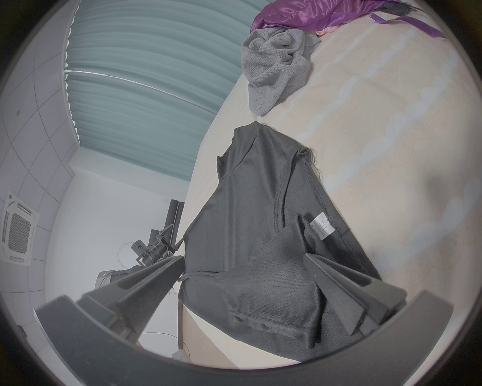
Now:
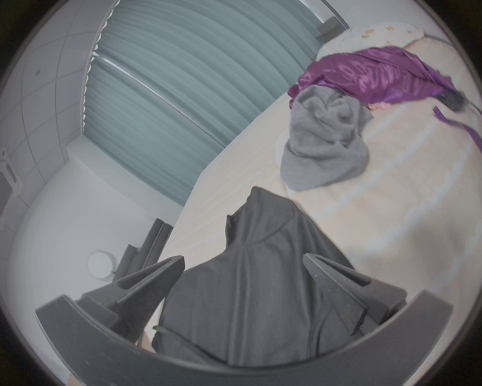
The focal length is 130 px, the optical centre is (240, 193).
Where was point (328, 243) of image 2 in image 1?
[281, 136]
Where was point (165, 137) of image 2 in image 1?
[159, 120]
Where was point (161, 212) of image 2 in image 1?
[174, 192]
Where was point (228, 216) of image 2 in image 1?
[218, 157]
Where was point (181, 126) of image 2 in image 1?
[171, 106]
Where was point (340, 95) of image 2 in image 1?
[283, 30]
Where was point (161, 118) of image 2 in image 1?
[150, 104]
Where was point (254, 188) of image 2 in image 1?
[235, 129]
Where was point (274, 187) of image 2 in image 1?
[249, 121]
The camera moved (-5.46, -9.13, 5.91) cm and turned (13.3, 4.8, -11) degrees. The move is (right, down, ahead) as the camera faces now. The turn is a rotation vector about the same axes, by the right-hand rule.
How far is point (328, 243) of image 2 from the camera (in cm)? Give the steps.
In image 1: (281, 136)
Lens distortion: too large to triangulate
Depth ≈ 13.7 cm
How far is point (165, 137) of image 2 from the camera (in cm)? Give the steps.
In image 1: (159, 120)
Lens distortion: too large to triangulate
Depth ≈ 149.0 cm
